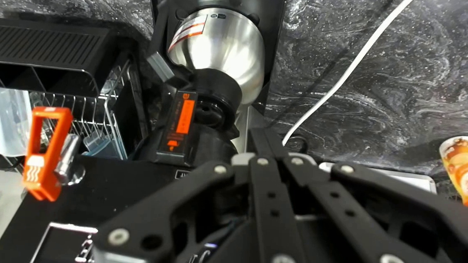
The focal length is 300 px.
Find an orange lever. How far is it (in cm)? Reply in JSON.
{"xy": [40, 181], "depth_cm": 20.7}
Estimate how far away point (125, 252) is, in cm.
8.1
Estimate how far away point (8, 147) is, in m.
0.610
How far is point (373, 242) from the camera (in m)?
0.074
